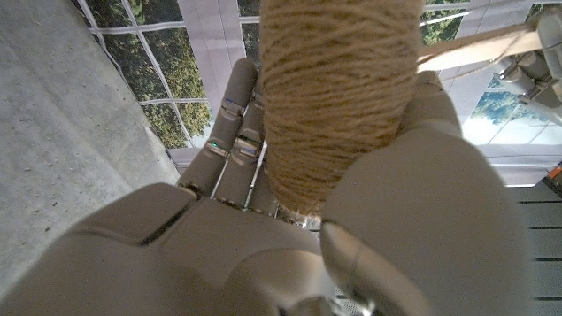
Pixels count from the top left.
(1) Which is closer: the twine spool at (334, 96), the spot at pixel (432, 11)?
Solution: The twine spool at (334, 96), I think.
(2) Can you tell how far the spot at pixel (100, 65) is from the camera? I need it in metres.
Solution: Depth: 0.638 m.
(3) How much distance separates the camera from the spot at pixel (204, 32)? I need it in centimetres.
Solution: 55.0 cm, roughly.
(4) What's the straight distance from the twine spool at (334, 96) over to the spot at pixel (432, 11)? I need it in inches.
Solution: ~25.1 in
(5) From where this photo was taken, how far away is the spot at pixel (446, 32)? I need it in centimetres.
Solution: About 51.6 cm from the camera.
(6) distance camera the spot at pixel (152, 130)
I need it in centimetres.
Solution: Around 84.0 cm.
